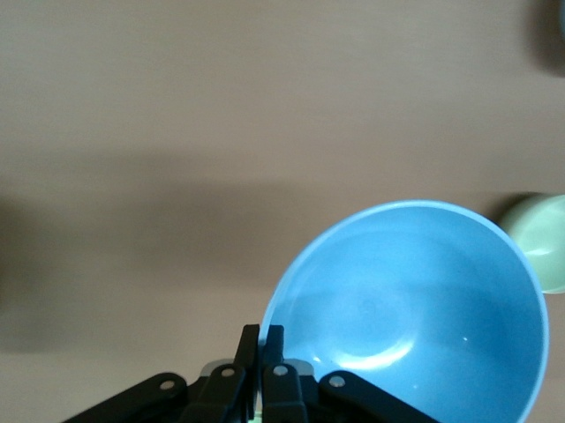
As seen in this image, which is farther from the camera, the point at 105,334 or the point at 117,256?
the point at 105,334

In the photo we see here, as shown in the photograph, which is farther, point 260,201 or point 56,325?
point 56,325

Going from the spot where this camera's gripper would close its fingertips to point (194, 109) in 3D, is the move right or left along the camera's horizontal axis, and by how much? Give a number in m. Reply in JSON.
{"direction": "left", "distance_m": 0.096}

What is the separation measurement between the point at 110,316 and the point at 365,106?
1.479ft

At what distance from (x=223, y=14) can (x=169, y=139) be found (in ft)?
0.50

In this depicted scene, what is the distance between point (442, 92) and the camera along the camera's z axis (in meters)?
0.41

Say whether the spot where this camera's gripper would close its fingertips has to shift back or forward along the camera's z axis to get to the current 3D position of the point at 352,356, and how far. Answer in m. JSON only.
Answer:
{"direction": "forward", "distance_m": 0.021}

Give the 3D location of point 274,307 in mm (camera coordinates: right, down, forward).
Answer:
(-5, 42, 156)

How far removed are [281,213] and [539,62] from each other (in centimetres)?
35.8

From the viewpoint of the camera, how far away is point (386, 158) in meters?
0.43

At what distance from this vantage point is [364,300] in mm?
185

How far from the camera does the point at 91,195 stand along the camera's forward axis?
0.43 m

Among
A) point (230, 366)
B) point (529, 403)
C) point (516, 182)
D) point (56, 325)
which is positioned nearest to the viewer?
point (230, 366)

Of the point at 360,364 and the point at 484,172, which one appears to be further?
the point at 484,172

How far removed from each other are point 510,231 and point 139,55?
1.605 feet

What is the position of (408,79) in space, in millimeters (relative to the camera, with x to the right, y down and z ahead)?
(145, -160, 401)

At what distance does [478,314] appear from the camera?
168 mm

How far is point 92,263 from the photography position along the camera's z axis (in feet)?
1.50

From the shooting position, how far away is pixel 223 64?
38.6cm

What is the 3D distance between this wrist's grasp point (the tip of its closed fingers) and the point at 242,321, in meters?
0.35

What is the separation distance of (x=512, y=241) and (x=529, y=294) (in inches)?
0.99

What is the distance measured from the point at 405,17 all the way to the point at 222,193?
29.5cm

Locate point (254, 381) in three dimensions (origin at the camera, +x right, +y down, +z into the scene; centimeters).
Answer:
(-1.2, 6.6, 13.6)

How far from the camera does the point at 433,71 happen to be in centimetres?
39.9

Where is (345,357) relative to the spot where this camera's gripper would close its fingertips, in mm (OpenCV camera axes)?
(43, 15, 21)

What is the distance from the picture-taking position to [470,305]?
0.17 metres

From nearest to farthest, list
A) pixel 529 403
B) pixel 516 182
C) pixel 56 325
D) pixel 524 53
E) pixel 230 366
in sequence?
pixel 230 366 < pixel 529 403 < pixel 524 53 < pixel 516 182 < pixel 56 325
